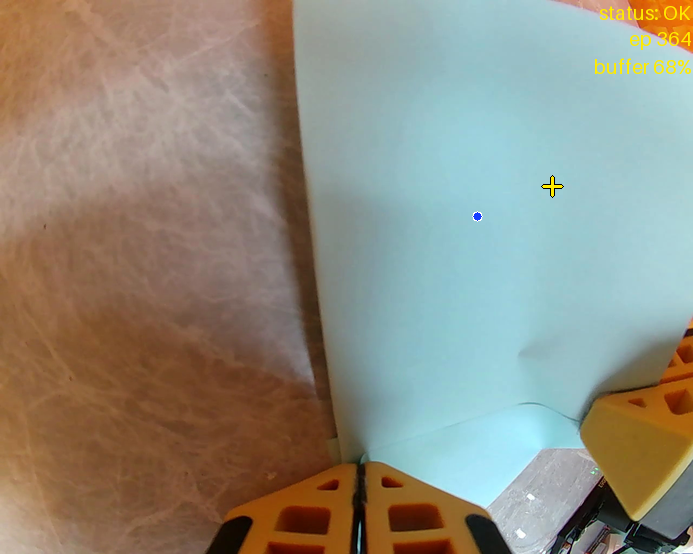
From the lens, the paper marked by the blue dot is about 7.9cm away.
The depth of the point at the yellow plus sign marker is 7.7cm.
